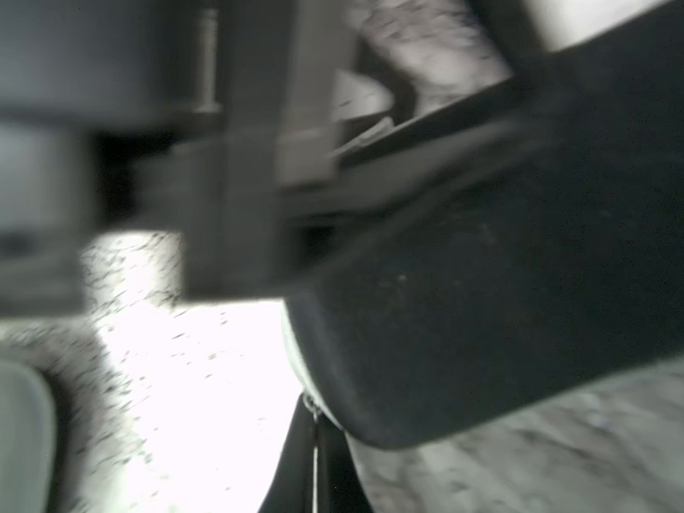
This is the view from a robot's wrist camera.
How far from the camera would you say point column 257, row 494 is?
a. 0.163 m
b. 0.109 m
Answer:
b.
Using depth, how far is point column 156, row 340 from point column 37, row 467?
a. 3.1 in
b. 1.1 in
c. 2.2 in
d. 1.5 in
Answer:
c.
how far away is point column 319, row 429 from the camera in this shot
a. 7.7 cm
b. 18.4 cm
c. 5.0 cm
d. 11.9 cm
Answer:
a.
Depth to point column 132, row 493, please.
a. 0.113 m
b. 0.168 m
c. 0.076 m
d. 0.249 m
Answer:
a.
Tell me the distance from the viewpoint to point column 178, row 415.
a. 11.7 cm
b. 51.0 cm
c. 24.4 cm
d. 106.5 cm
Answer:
a.
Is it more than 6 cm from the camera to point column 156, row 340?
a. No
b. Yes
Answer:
b.
